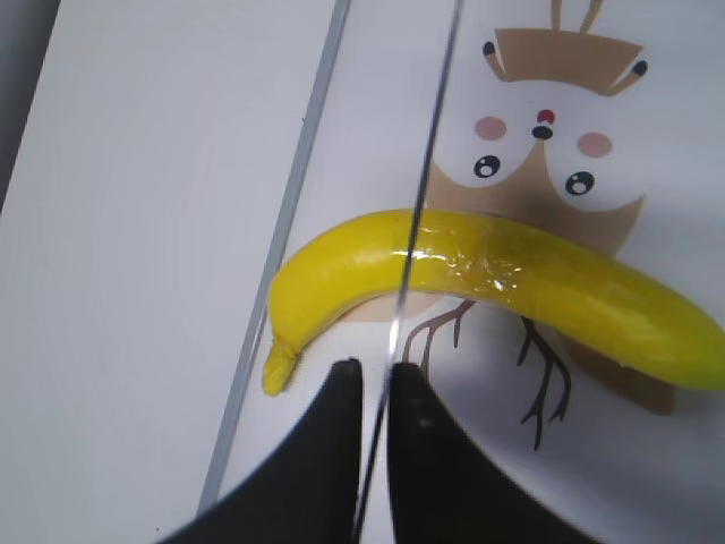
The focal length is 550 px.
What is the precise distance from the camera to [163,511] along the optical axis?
6.7 cm

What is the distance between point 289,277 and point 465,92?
113mm

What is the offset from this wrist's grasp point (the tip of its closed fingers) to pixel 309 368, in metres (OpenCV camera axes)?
(-0.028, 0.020, 0.137)

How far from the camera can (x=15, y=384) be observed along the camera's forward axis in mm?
301

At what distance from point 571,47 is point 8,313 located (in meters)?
0.314

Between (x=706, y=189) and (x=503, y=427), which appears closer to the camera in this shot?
(x=503, y=427)

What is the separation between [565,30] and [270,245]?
163 millimetres

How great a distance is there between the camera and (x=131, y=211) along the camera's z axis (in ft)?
0.959

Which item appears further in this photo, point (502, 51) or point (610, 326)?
point (502, 51)

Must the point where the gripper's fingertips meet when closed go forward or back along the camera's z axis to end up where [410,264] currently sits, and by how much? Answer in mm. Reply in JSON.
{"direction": "forward", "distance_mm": 96}

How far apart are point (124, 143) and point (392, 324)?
173mm

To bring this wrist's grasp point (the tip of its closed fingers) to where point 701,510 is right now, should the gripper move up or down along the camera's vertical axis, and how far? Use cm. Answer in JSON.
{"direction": "down", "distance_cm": 6.5}

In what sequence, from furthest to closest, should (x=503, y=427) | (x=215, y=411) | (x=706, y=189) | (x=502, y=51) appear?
1. (x=215, y=411)
2. (x=502, y=51)
3. (x=706, y=189)
4. (x=503, y=427)

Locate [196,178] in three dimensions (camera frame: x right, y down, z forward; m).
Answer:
(-0.086, -0.039, 0.284)

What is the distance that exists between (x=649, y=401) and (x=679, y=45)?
14.4 cm

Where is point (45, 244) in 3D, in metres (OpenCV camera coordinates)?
(-0.173, -0.006, 0.304)

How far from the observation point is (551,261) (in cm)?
20.7

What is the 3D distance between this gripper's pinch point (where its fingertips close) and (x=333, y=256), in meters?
0.110

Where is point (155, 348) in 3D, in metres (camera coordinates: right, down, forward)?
(-0.106, 0.047, 0.282)

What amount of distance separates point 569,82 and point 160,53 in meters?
0.206

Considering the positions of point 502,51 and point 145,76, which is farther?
point 145,76

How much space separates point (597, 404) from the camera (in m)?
0.226

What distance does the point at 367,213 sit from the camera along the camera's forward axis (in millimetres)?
255

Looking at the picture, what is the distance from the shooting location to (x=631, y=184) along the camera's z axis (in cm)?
22.9

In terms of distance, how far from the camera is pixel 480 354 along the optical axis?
238mm

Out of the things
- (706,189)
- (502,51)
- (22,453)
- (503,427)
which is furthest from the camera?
(22,453)

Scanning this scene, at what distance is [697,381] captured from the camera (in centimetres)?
19.6
